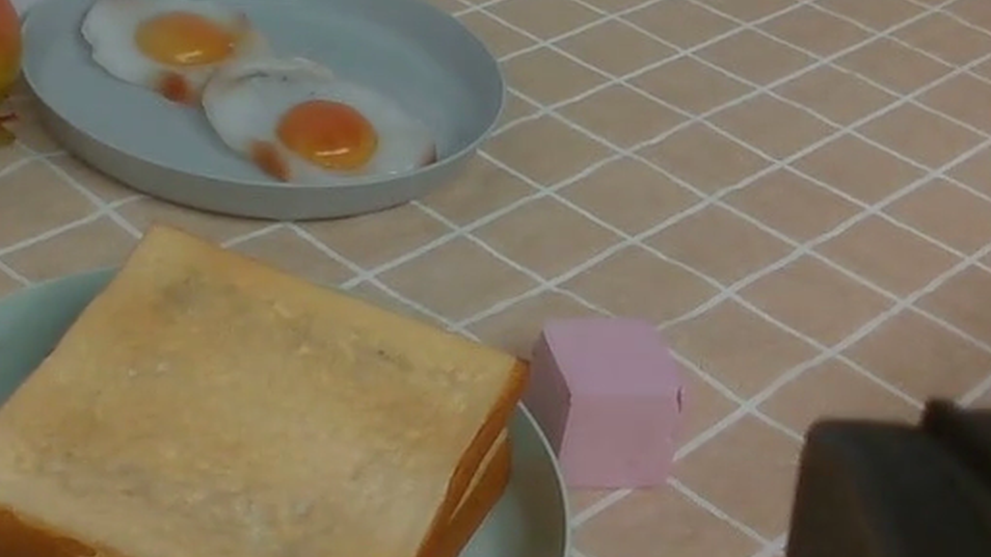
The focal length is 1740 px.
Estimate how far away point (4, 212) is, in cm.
58.9
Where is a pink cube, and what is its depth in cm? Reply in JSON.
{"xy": [606, 396], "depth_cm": 47.6}
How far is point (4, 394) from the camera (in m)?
0.499
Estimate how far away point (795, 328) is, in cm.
57.3
